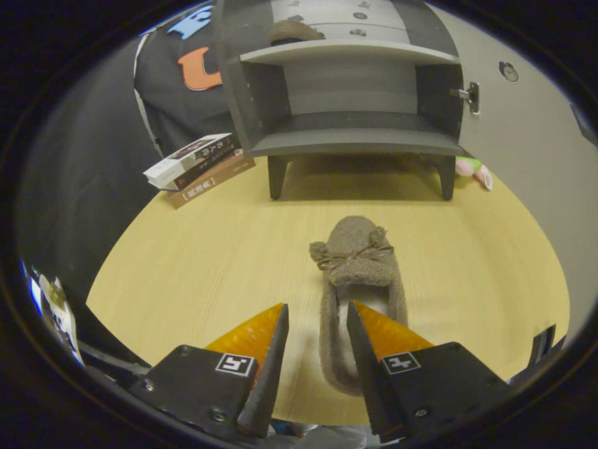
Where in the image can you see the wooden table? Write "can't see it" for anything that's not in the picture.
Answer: (x=189, y=274)
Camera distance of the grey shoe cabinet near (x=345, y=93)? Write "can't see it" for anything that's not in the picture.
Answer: Around 17 inches.
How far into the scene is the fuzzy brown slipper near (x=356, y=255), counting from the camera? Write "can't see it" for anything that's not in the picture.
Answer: 7 inches.
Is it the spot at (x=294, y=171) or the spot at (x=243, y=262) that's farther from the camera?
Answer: That would be the spot at (x=294, y=171).
